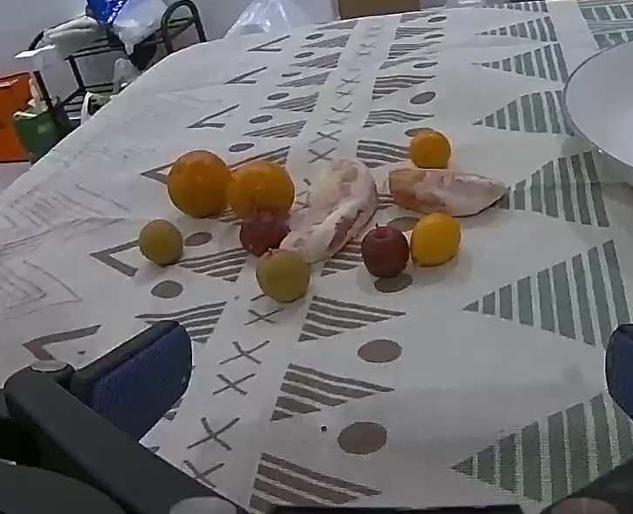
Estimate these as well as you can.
* **the spot at pixel (x=361, y=403) range from camera (inches):** 10.1
* **camera range to the spot at pixel (x=144, y=254) (inches):** 14.6
* **additional distance the spot at pixel (x=396, y=203) beyond the spot at pixel (x=355, y=380) (inches):** 3.7
* **the spot at pixel (x=356, y=277) observed depth (inches):** 12.7
* **nearest pick (the spot at pixel (x=10, y=35), the spot at pixel (x=216, y=374)):** spot at pixel (x=216, y=374)
* **distance the spot at pixel (x=355, y=380) to the spot at pixel (x=356, y=277) (inches):** 2.7
* **the spot at pixel (x=144, y=254)–the spot at pixel (x=216, y=374) distance (inches):** 4.3
* **the spot at pixel (x=361, y=403) to the spot at pixel (x=10, y=35) straight line (inches):** 99.1
